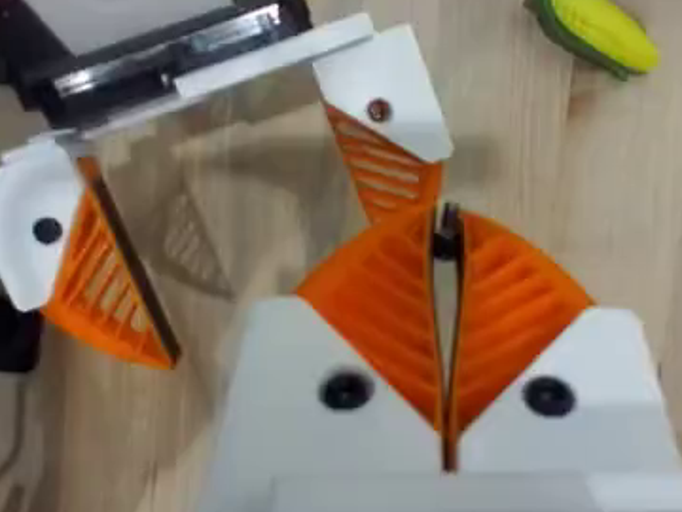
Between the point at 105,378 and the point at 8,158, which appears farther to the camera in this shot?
the point at 105,378

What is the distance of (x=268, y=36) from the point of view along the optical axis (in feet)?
0.794

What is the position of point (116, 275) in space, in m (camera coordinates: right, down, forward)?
(-0.087, 0.007, 0.287)

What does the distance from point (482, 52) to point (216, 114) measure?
0.170m

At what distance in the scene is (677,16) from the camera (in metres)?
0.425

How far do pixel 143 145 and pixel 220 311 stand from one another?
0.114 metres

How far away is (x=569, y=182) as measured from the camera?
0.444 metres

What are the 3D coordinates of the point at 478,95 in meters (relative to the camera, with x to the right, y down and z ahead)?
(0.088, -0.103, 0.434)

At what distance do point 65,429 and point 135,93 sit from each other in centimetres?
28.8

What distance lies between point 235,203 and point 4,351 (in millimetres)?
156

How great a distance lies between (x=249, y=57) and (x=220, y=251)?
8.79 inches

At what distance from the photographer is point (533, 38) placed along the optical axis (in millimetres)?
428

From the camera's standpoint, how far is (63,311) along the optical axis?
0.279 m

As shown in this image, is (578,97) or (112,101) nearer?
(112,101)

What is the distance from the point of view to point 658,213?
448 millimetres

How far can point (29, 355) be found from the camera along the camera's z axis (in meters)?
0.449

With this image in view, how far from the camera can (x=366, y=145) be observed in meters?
0.270

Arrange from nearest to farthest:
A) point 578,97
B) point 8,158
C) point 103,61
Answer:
point 103,61 < point 8,158 < point 578,97

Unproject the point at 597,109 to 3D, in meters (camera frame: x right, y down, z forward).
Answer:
(0.168, -0.097, 0.436)

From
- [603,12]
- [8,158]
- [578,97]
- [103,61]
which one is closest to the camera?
[103,61]

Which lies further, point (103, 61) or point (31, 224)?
point (31, 224)

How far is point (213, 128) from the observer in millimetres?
435
